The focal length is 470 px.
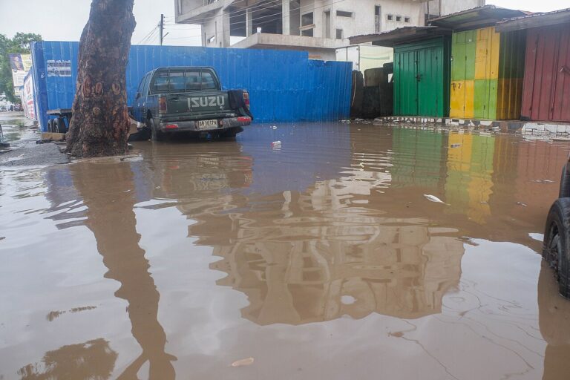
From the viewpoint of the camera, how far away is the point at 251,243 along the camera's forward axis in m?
3.16

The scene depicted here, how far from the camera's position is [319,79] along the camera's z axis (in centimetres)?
1767

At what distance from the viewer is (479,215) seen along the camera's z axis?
3.79 metres

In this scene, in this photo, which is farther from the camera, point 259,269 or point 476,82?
point 476,82

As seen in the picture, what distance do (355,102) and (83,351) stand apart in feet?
57.1

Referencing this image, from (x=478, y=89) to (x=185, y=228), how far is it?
12337 millimetres

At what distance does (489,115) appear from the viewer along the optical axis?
1334 cm

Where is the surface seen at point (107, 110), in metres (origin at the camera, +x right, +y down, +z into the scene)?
(-2.97, -1.33, 7.93)

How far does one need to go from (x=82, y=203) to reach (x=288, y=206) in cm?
196

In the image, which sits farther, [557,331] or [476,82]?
[476,82]

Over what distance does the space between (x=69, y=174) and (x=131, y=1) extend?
3.14m

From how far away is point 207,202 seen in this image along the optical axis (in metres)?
4.32

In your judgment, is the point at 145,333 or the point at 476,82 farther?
the point at 476,82

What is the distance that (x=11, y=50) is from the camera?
41.7m

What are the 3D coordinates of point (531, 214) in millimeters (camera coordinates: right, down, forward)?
(1986, 200, 3803)

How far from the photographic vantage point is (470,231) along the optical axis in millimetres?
3383

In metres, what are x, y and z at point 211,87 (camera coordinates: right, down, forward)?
(-1.65, -2.28, 10.54)

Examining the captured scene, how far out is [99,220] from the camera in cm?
383

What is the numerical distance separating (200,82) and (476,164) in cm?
627

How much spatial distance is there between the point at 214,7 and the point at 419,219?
3358 centimetres

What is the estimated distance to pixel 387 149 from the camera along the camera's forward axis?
8.33 meters

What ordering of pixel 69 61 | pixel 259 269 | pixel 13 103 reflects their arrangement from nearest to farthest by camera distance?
pixel 259 269, pixel 69 61, pixel 13 103

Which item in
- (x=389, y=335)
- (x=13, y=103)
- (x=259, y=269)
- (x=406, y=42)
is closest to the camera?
(x=389, y=335)
